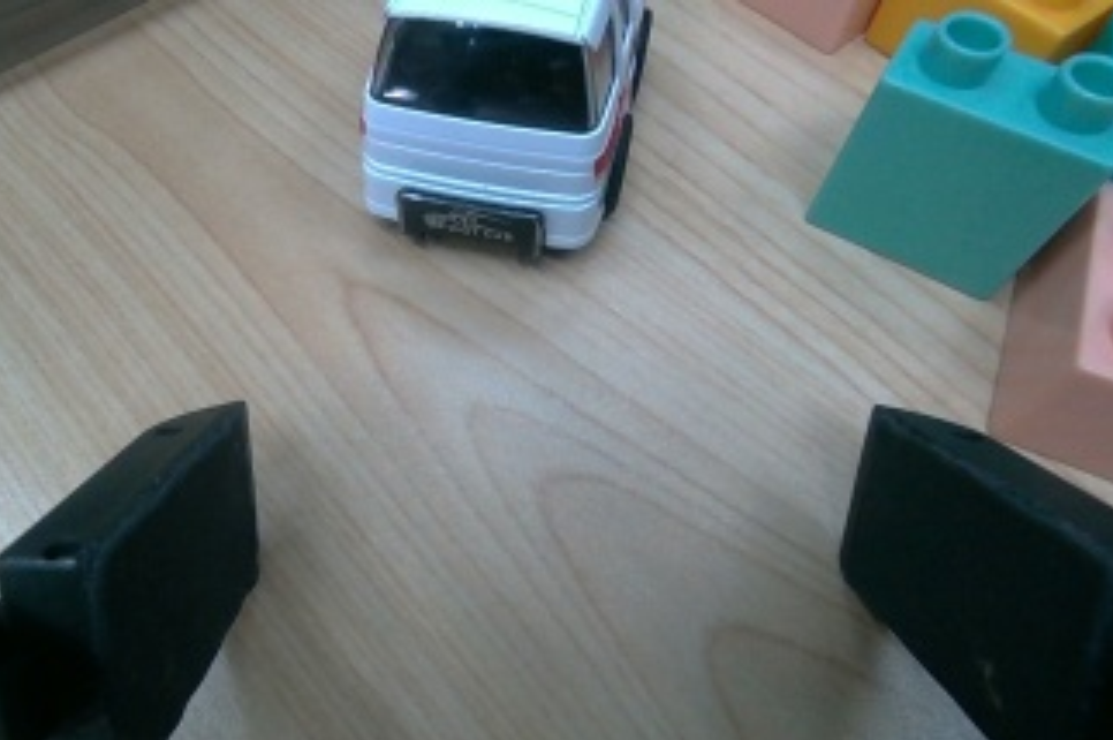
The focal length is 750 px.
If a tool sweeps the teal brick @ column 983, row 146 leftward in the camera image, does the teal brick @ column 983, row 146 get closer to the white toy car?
Yes
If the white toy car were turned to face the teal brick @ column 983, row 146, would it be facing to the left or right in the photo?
Right
